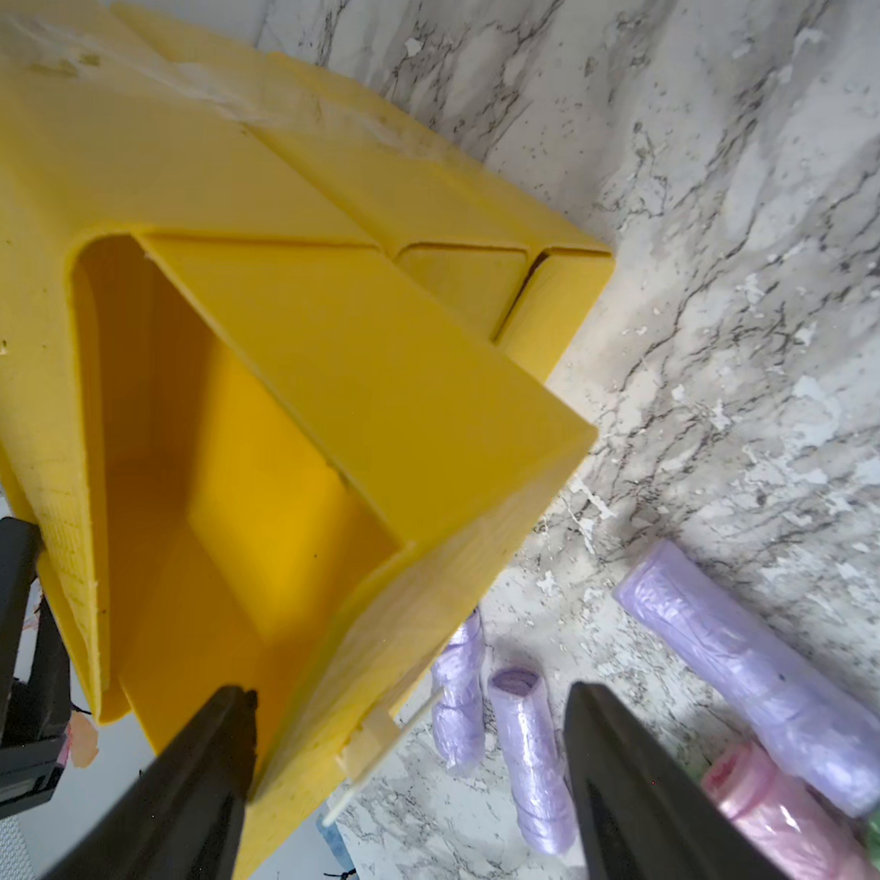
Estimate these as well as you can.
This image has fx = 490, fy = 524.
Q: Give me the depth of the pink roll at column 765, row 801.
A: 21 cm
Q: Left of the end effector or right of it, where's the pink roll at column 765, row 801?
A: right
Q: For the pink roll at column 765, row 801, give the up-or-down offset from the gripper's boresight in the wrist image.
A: 14 cm down
